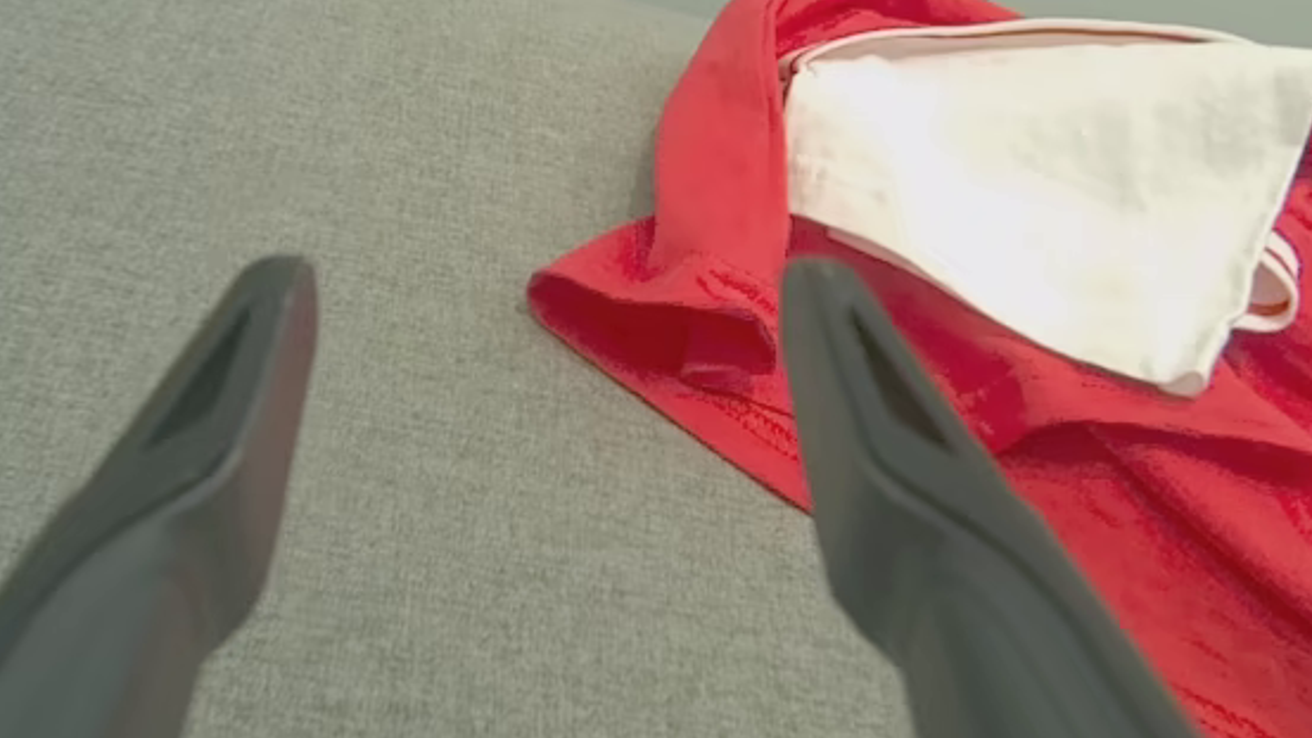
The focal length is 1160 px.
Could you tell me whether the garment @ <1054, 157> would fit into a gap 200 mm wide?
Yep
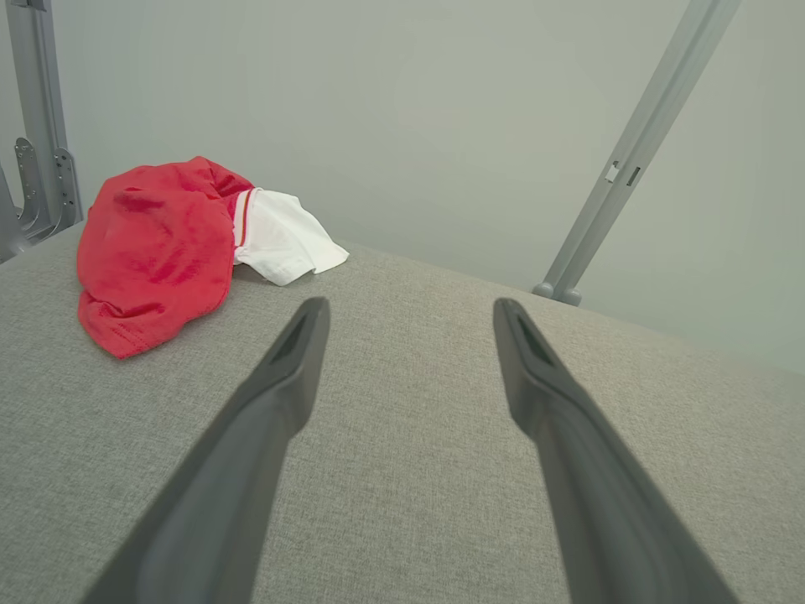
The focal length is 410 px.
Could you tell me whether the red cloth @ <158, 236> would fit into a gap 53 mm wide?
Nope
